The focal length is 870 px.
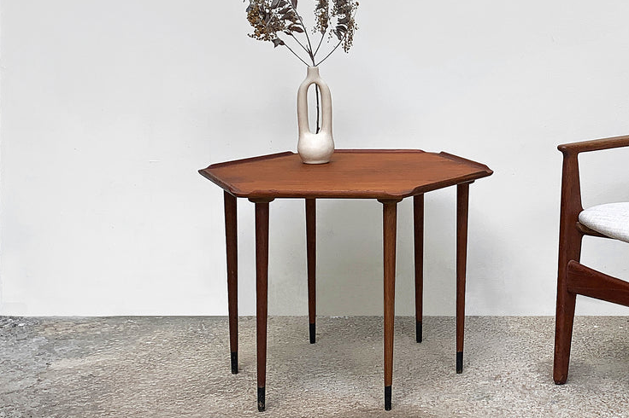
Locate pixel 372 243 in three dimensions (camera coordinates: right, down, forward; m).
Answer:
(0.19, 0.11, 2.91)

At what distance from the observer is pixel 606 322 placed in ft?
9.20

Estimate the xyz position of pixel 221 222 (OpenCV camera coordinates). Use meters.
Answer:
(-0.30, 0.04, 2.96)

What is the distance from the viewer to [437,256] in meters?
2.89

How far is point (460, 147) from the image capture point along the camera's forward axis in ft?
9.33

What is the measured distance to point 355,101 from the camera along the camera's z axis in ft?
9.37

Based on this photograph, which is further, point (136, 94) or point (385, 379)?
point (136, 94)

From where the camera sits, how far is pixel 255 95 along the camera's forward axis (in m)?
2.88

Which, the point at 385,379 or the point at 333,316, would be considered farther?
the point at 333,316

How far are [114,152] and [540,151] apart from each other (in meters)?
1.40

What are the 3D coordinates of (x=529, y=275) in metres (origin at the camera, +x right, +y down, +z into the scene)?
(0.72, 0.22, 2.87)

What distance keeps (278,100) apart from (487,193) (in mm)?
760

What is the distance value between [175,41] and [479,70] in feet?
3.28

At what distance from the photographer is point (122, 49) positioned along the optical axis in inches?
114

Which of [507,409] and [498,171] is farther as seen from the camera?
[498,171]

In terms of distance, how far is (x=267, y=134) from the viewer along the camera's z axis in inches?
114

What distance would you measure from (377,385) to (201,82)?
1163mm

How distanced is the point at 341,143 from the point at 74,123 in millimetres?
871

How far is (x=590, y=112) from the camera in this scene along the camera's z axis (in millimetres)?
2764

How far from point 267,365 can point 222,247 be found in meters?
0.60

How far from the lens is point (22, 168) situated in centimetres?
299
